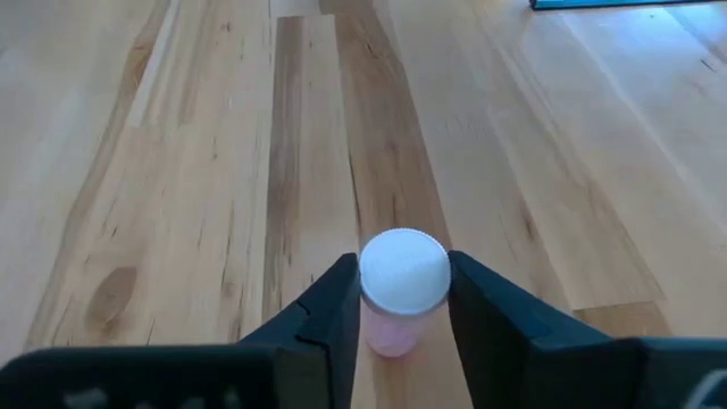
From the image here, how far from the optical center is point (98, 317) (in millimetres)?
154

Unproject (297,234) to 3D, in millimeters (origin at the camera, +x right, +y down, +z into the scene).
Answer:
(-35, 13, 178)

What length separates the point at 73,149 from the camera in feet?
0.682

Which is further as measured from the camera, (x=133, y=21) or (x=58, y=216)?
(x=133, y=21)

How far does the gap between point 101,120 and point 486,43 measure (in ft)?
0.861

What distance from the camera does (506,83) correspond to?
0.243 m

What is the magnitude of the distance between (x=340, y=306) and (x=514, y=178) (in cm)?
15.5

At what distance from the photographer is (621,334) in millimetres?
152

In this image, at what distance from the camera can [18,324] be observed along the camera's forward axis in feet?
0.500

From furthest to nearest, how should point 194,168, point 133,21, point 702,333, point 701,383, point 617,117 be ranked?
point 133,21
point 617,117
point 194,168
point 702,333
point 701,383

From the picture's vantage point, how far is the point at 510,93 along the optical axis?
23.7 cm

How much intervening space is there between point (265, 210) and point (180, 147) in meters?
0.071

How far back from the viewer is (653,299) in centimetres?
16.0

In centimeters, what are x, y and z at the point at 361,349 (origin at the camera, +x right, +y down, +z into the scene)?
(-0.3, 5.8, 14.8)

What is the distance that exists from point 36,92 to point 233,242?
0.186m

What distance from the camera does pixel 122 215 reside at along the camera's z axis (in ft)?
0.601

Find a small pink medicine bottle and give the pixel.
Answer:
[400, 327]

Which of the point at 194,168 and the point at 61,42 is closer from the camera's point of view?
the point at 194,168
